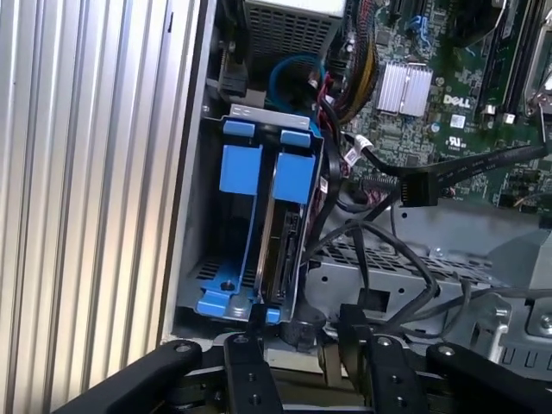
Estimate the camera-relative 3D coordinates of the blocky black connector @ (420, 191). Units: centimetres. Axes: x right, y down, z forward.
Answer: (5.7, -0.7, 13.5)
